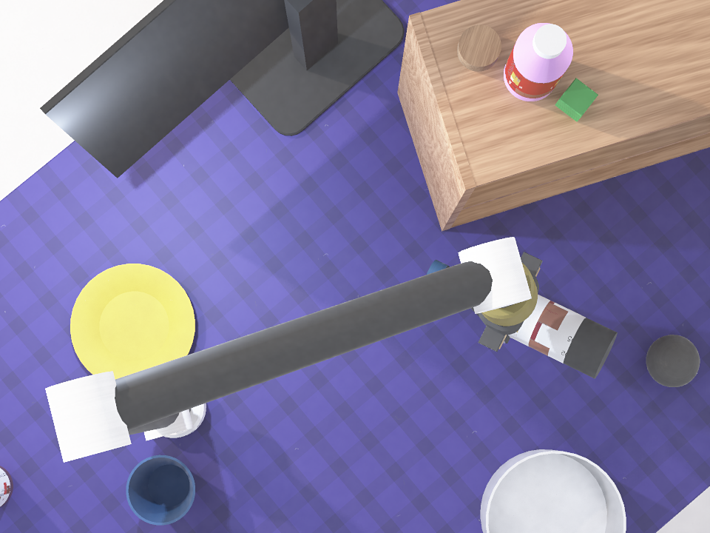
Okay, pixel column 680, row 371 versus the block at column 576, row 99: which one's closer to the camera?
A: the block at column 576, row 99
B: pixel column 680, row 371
A
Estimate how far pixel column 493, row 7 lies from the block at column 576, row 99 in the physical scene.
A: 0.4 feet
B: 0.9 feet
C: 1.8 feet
A
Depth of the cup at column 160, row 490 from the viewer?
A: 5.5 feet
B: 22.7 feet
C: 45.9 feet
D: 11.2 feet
A
